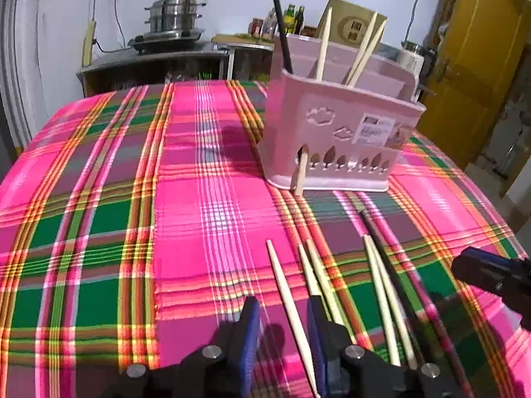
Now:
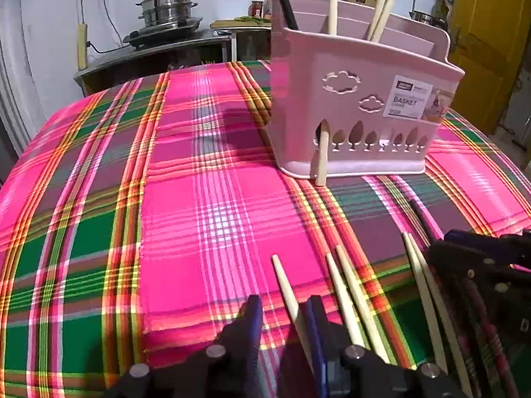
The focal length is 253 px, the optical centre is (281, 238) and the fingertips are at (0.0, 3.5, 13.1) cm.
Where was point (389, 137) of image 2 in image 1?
[356, 160]
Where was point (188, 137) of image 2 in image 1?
[192, 147]
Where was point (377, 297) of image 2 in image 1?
[336, 279]
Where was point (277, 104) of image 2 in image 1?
[268, 126]
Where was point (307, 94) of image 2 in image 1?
[294, 124]
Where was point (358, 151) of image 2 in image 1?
[330, 170]
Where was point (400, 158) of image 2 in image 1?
[365, 177]
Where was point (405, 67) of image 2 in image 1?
[373, 106]
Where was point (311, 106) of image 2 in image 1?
[296, 133]
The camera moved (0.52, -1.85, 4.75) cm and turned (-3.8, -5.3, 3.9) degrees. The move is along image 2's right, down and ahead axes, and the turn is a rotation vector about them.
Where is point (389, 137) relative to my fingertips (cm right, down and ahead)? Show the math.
Same point in image 1: (356, 160)
Lens distortion: too large to triangulate
Estimated depth ≈ 17.6 cm
Right of the camera ≈ 8.6 cm
Down from the camera ≈ -8.0 cm
Offset = (right, down, depth) - fingertips = (8.6, -8.0, 17.6) - (0.0, 3.5, 13.1) = (8.6, -11.5, 4.5) cm
Between the fingers? no
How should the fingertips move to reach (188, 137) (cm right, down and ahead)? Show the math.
Same point in image 1: (192, 147)
Lens distortion: large, but it mostly cancels out here
Corrected for the turn = (192, 147) rotated by (3.8, 5.3, -3.9) degrees = (209, 136)
Parallax in x = 209 - 188 = 21 px
Pixels from centre = 209 - 281 = -72 px
Depth = (focal length × move right - pixels from centre × move ahead) / parallax = (253 × 0.52 - (-72) × 4.75) / 21 = (131.56 - (-342)) / 21 = 473.56 / 21 = 22.6 cm
Right of the camera ≈ -9.3 cm
Down from the camera ≈ -10.1 cm
Offset = (right, down, depth) - fingertips = (-9.3, -10.1, 22.6) - (0.0, 3.5, 13.1) = (-9.3, -13.6, 9.5) cm
Between the fingers? no
